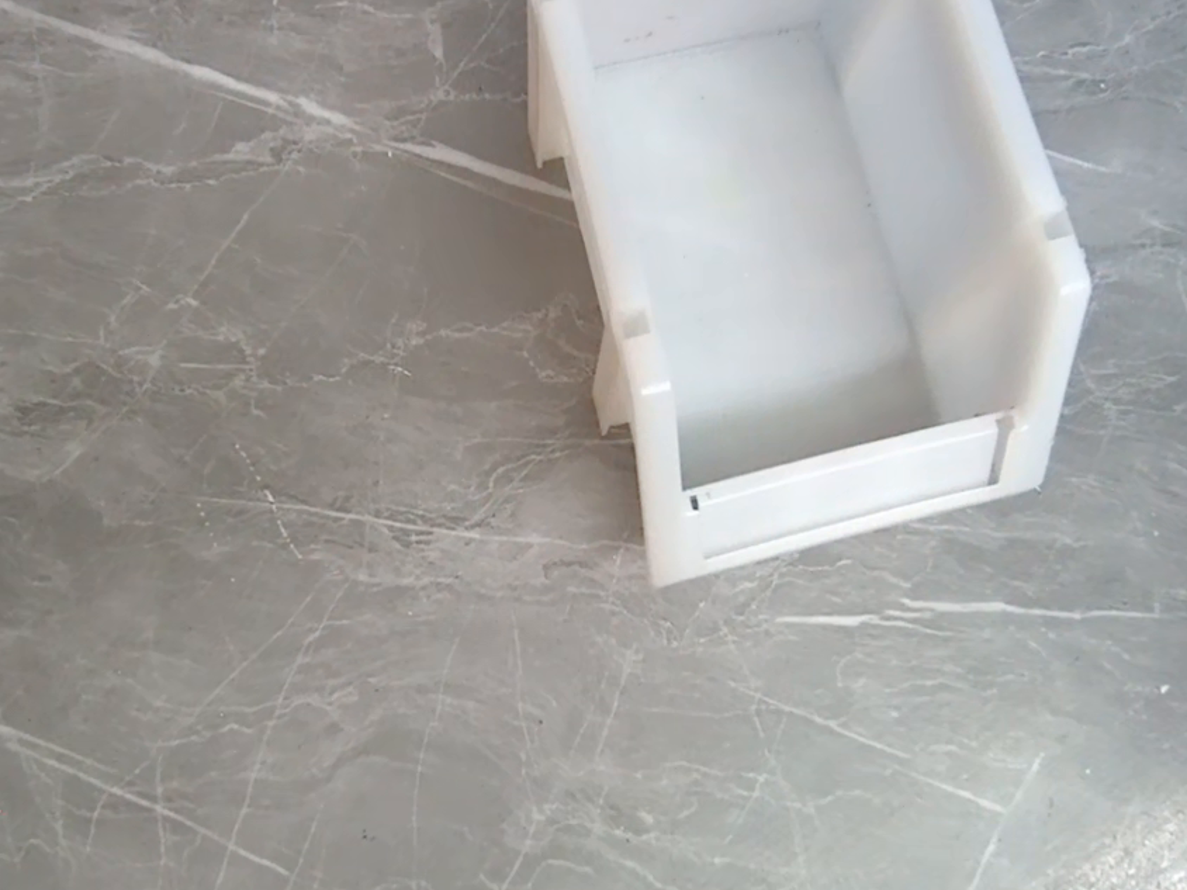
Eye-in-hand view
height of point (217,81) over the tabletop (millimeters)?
0
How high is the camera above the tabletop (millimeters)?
298
